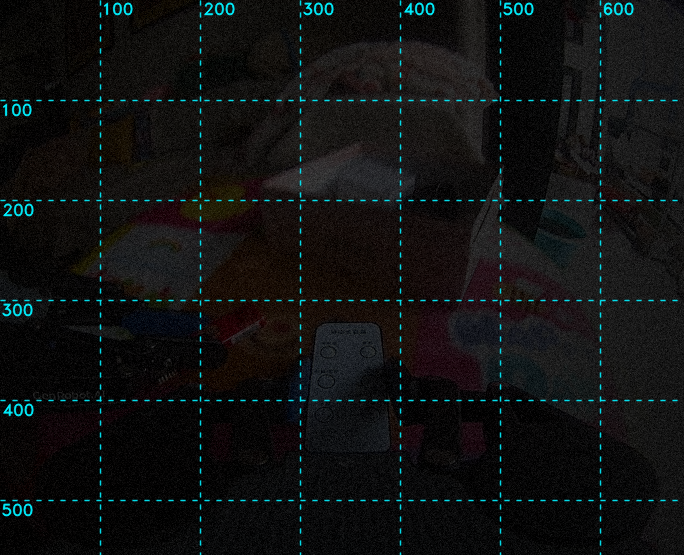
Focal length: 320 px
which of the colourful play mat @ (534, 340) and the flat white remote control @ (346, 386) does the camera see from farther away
colourful play mat
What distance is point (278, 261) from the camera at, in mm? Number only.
296
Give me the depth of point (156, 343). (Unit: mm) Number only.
113
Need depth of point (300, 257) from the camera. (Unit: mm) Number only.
298
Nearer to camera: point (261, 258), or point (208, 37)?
point (261, 258)
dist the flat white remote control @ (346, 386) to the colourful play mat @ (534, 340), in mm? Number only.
155
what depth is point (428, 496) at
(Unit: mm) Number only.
45
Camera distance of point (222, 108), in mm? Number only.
1073
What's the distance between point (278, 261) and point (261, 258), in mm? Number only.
18
